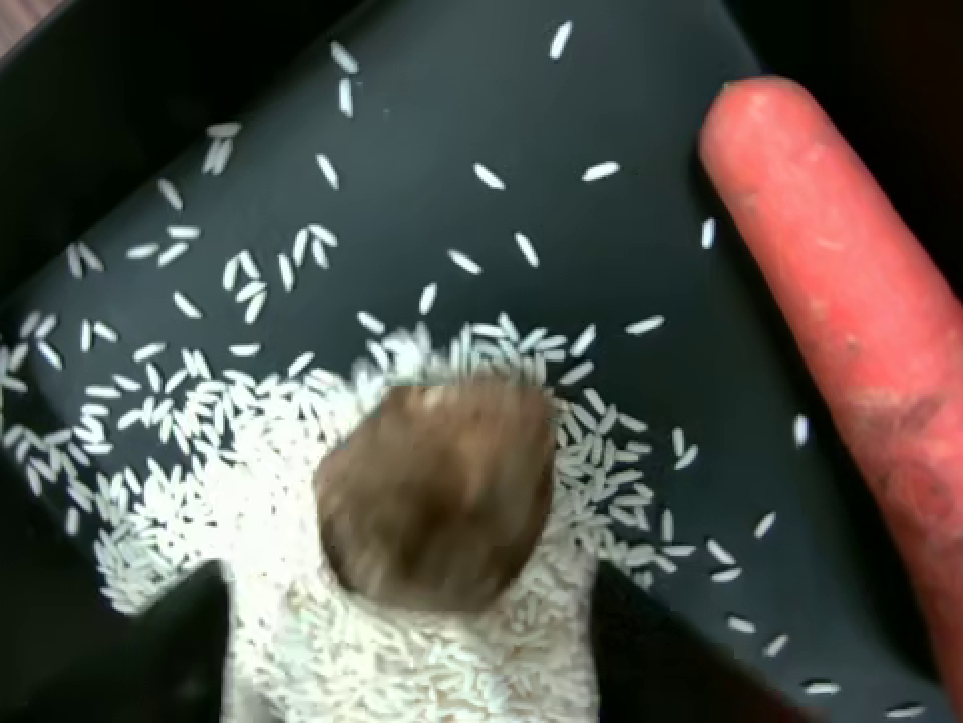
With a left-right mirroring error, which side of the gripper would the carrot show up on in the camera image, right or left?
Left
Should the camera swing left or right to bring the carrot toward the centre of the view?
Right
